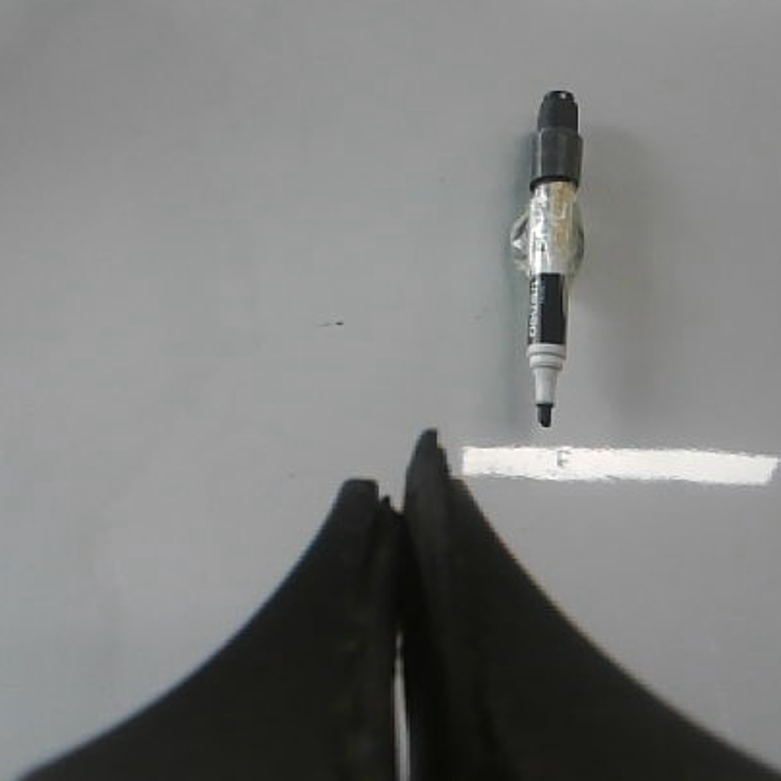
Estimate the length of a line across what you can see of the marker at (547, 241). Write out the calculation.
Real size ≈ 13.6 cm
Endpoints: (547, 95), (547, 426)
Size in the image = 426 − 95 = 331 px
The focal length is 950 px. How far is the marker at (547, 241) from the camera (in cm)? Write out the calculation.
Depth = focal length × real size ÷ size in the image = 950 × 13.6 ÷ 331 = 39.0 cm
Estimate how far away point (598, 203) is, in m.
0.395
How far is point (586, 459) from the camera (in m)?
0.372
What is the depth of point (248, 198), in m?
0.394
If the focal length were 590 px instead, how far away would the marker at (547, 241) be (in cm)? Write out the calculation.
Depth = focal length × real size ÷ size in the image = 590 × 13.6 ÷ 331 = 24.2 cm
